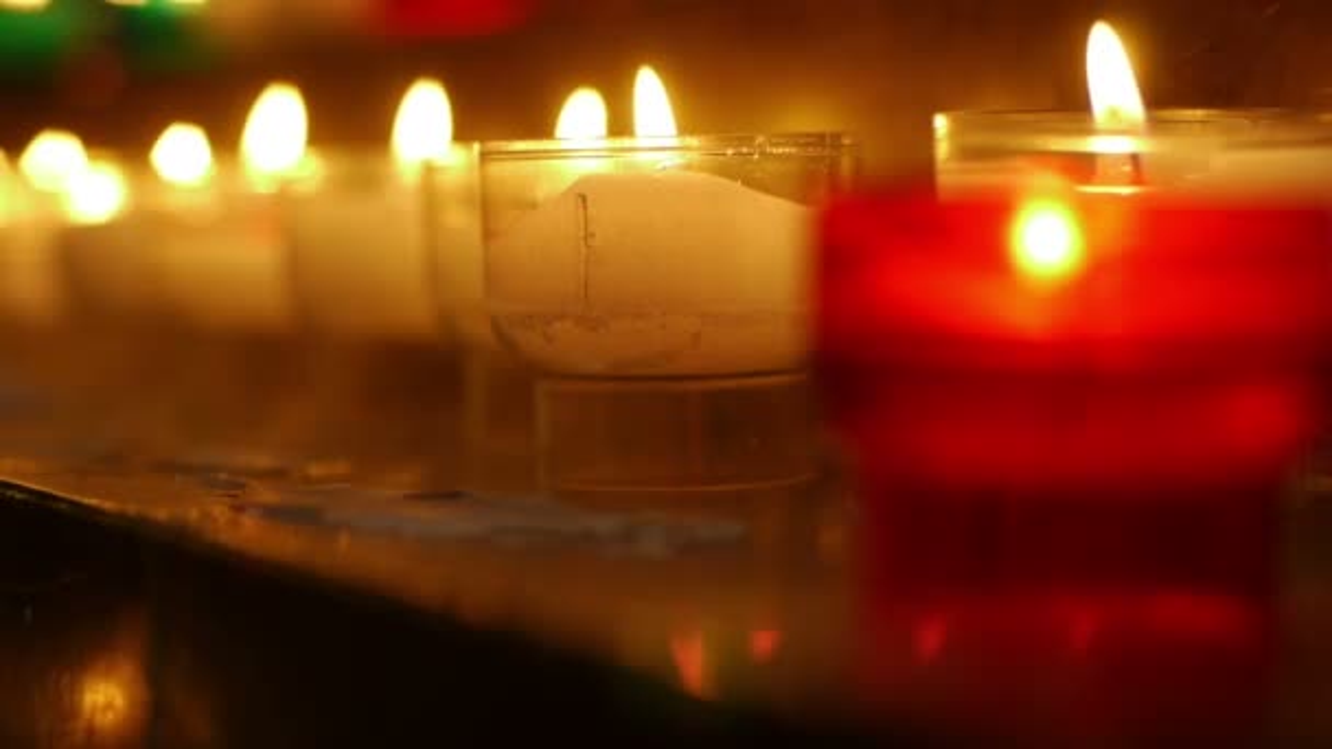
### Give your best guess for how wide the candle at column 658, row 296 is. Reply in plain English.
Edge to edge, the candle at column 658, row 296 spans 0.066 m.

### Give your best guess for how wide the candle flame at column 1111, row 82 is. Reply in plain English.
Edge to edge, the candle flame at column 1111, row 82 spans 0.008 m.

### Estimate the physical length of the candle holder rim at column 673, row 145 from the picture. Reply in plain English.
Tip to tip, the candle holder rim at column 673, row 145 measures about 0.061 m.

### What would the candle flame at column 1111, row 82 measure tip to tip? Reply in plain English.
End to end, the candle flame at column 1111, row 82 spans about 0.017 m.

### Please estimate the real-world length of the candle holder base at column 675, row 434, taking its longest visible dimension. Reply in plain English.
The physical length of the candle holder base at column 675, row 434 comes to roughly 0.045 m.

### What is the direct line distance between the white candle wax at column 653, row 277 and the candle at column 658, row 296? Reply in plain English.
The segment joining the white candle wax at column 653, row 277 and the candle at column 658, row 296 has a length of 0.003 m.

